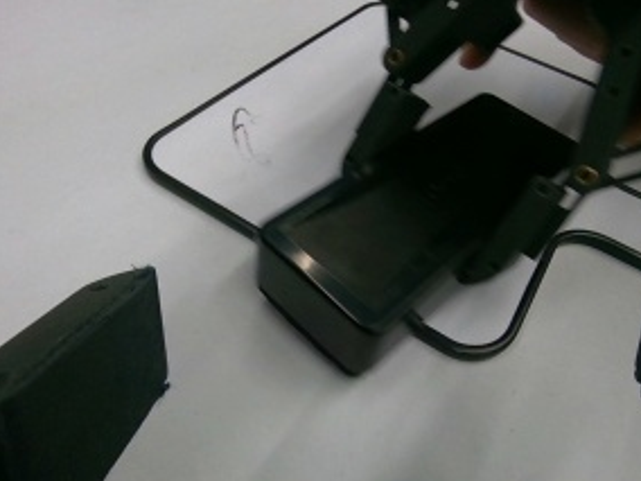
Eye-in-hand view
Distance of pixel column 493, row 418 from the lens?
Looks like 5.7 in.
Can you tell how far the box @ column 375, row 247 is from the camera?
5.7 in.
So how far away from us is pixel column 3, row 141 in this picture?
Somewhere near 8.2 in.
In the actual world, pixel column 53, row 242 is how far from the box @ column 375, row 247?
~4.5 in
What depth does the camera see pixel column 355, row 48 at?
Roughly 10.8 in.
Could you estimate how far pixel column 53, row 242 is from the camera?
Roughly 7.0 in.
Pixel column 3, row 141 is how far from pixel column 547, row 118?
~9.8 in
